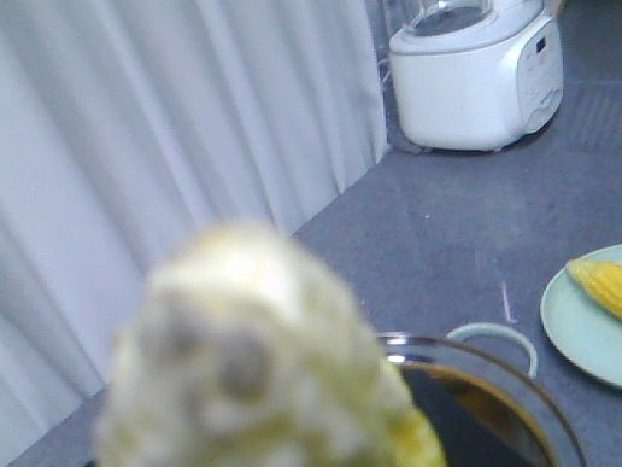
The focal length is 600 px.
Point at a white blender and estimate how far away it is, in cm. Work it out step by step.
Position in the image: (475, 65)
Endpoints: (392, 75), (562, 75)
Size in pixels = 562 - 392 = 170 px
Physical size ≈ 24.0 cm
Distance from the camera = focal length · physical size / size in pixels = 600 · 24.0 / 170 = 84.7 cm
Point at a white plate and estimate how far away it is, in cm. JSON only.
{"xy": [604, 346], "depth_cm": 53.0}
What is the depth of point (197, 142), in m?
0.724
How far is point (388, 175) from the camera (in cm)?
91.2
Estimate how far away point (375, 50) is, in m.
0.869
